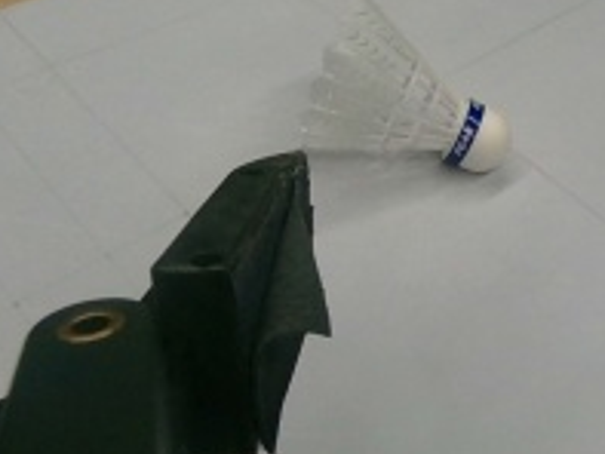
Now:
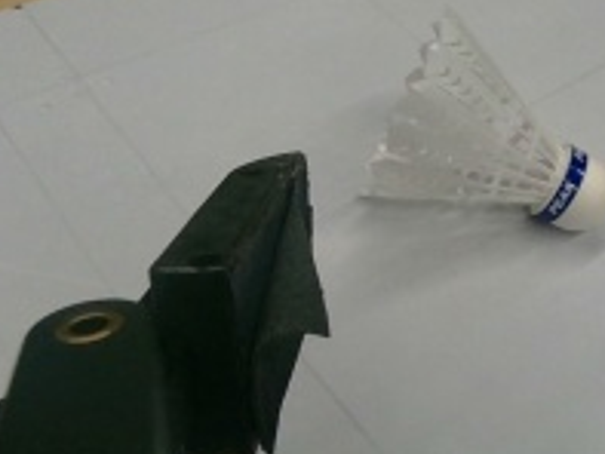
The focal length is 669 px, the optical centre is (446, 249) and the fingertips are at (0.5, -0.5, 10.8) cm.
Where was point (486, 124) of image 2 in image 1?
[402, 88]
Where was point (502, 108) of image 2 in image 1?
[414, 74]
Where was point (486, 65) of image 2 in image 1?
[400, 39]
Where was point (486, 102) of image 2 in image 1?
[401, 70]
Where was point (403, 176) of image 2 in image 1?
[331, 131]
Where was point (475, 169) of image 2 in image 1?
[391, 123]
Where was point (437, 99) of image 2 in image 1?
[360, 70]
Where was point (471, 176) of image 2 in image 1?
[388, 129]
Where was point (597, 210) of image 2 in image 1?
[495, 151]
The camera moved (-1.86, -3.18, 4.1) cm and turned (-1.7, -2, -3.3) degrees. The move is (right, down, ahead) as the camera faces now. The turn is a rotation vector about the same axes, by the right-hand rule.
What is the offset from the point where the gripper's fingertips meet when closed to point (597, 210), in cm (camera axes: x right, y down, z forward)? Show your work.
In image 1: (495, 151)
Lens distortion: small
Corrected for the turn = (495, 151) rotated by (1.7, 2, 3.3) degrees = (525, 134)
Disparity in y = 134 − 210 = -76 px
Pixels from centre = 134 − 249 = -115 px
Depth = (focal length × move down − pixels from centre × move ahead) ÷ disparity = (669 × (-3.18) − (-115) × 4.1) ÷ (-76) = (-2127.42 − (-471.5)) ÷ (-76) = -1655.92 ÷ (-76) = 21.8 cm
Right of the camera = (x − centre x) × depth ÷ focal length = (597 − 446) × 21.8 ÷ 669 = 4.9 cm
Down from the camera = (y − centre y) × depth ÷ focal length = (210 − 249) × 21.8 ÷ 669 = -1.3 cm
From the fingertips = (right, down, depth) − fingertips = (4.9, -1.3, 21.8) − (0.5, -0.5, 10.8) = (4.4, -0.8, 11.0) cm
Is that point where the fingertips would close? no
